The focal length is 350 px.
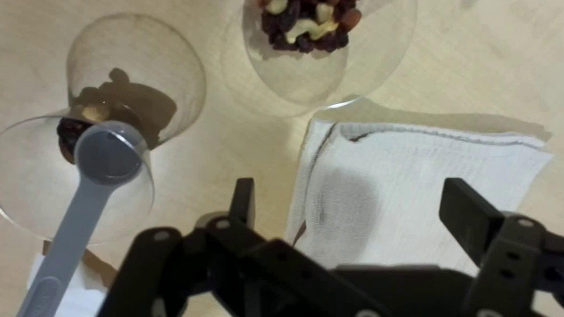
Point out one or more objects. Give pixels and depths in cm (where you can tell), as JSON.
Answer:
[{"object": "folded cloth", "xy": [405, 175], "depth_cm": 30.7}, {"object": "clear cup", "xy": [28, 180]}, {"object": "grey measuring spoon", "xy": [79, 222], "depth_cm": 21.2}]

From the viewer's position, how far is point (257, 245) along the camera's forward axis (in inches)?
3.90

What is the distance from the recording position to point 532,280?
0.083m

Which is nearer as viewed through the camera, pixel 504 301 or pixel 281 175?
pixel 504 301

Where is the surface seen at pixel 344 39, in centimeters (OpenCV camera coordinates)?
(4.0, -7.6, 22.1)

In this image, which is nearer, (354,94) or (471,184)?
(354,94)

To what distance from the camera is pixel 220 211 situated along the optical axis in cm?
31.1

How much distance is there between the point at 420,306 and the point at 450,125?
0.809 feet

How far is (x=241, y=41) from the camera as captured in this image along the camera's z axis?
237mm

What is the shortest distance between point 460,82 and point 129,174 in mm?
257

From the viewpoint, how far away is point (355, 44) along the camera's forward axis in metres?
0.249

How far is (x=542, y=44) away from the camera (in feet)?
0.876

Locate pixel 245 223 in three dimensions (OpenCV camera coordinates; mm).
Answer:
(-13, 23, 124)

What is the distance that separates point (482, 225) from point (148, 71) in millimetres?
217

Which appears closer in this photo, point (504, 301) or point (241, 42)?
point (504, 301)

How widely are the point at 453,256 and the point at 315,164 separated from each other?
0.202 meters

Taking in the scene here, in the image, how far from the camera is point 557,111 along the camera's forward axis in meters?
0.301

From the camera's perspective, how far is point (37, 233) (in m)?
0.292
